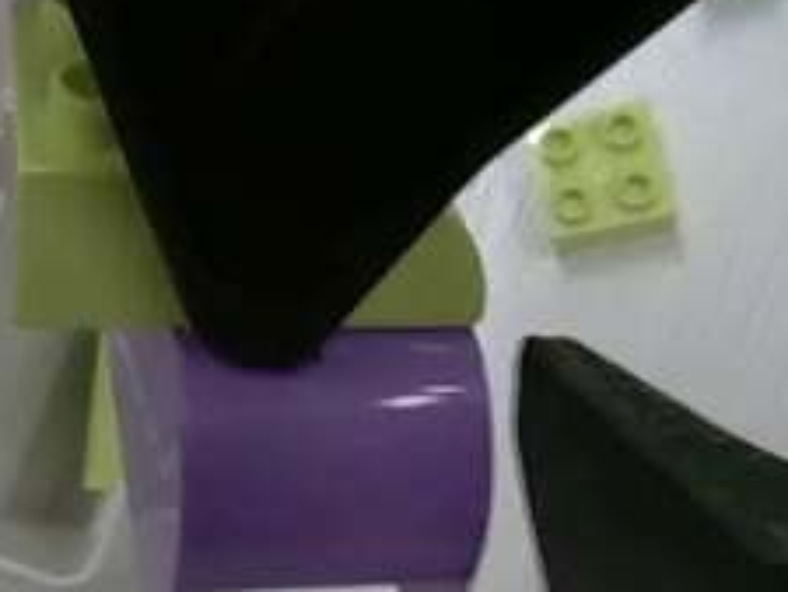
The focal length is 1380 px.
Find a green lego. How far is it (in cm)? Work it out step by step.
Position in the image: (600, 162)
Edges: (588, 117), (618, 236)
Span in pixels = sqrt((618 - 588)^2 + (236 - 117)^2) = 123 px
Real span ≈ 3.2 cm
Depth = focal length * real span / span in pixels = 1380 * 3.2 / 123 = 35.9 cm
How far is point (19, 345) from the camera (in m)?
0.348
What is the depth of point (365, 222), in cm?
11.8
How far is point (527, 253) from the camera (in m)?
0.370
